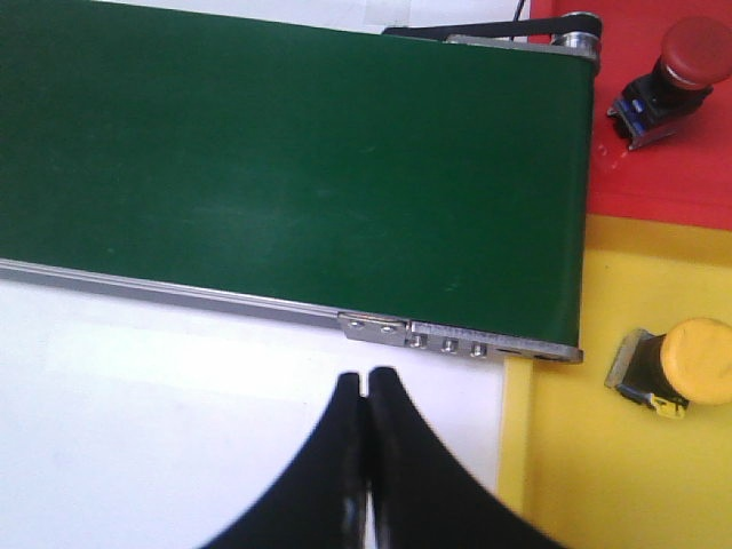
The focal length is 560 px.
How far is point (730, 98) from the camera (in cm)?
36.2
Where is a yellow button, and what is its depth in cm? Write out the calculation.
Position in the image: (698, 345)
Endpoints: (695, 318), (695, 402)
Size in the image = 402 - 318 = 84 px
Real size: about 3.6 cm
Depth = focal length * real size / size in the image = 560 * 3.6 / 84 = 24.0 cm
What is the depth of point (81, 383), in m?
0.33
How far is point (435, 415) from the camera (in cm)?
31.6
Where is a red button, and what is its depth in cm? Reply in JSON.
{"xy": [698, 45], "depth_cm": 28.5}
